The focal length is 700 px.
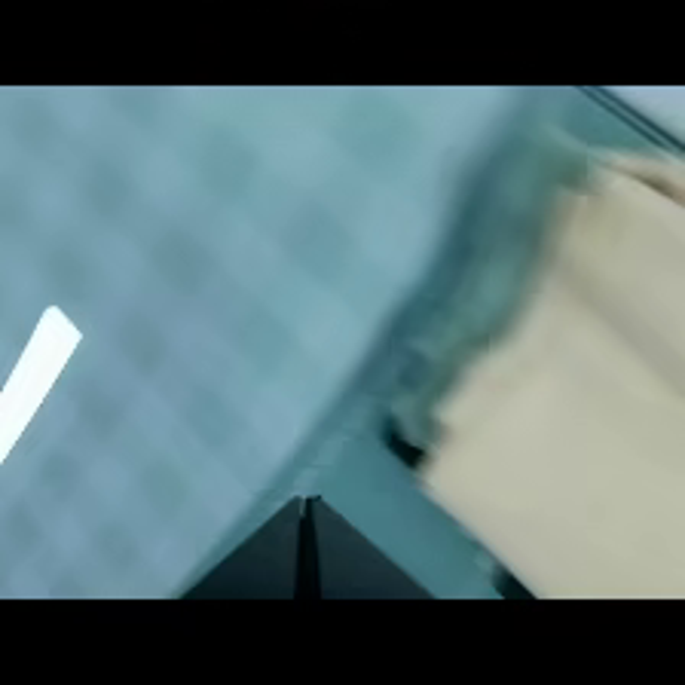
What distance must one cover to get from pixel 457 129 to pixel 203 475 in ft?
0.979

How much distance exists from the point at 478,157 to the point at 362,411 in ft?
0.565

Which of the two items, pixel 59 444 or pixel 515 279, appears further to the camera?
pixel 59 444

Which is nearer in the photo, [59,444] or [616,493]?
[616,493]

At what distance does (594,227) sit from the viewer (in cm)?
38.8

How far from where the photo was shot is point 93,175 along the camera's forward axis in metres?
0.531

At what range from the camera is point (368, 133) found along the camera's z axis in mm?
446

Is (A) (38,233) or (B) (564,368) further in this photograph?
(A) (38,233)

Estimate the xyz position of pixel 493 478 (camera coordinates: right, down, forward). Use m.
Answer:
(0.121, 0.060, 0.431)

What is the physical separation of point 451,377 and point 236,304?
6.25 inches

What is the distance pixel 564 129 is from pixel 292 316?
20.1 cm

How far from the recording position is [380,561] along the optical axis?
0.490 feet

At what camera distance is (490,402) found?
1.402ft

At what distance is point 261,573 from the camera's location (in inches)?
5.59

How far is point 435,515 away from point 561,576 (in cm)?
8.2

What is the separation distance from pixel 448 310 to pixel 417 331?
0.024m

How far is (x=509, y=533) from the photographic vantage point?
430 millimetres

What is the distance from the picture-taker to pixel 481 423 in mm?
431

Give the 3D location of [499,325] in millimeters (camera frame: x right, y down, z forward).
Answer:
(121, -33, 420)

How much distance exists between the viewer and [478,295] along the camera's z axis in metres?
0.425

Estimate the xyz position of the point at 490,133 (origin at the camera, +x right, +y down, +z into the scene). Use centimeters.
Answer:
(11.4, -14.6, 41.3)
